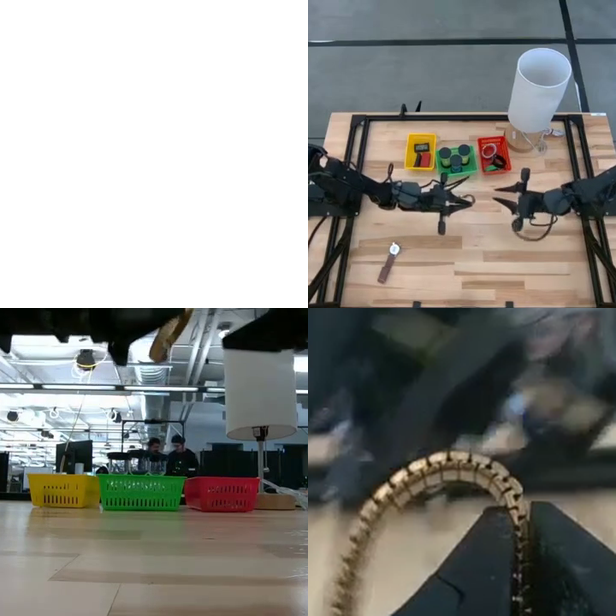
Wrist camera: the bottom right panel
### Is the spot at pixel (327, 483) nearer to the camera than the spot at pixel (536, 526), or the other way round?
The spot at pixel (536, 526).

### Between the spot at pixel (478, 320) and the spot at pixel (523, 470), what's closest to the camera?
The spot at pixel (478, 320).

### Depth-wise, which is further back, the spot at pixel (609, 435) or the spot at pixel (443, 522)?
The spot at pixel (609, 435).

### Tell me the distance from the viewpoint to the spot at pixel (340, 533). Use millimeters. Roughly is fine.
522 mm.

### If I drew a straight line from the spot at pixel (327, 483) to the spot at pixel (536, 526), how long would it be? Use millimeters. Roughly is fine.
509 mm.

### How distant is the spot at pixel (523, 470) from the spot at pixel (340, 533)? Use millimeters. Roughly is fine.
201 mm.

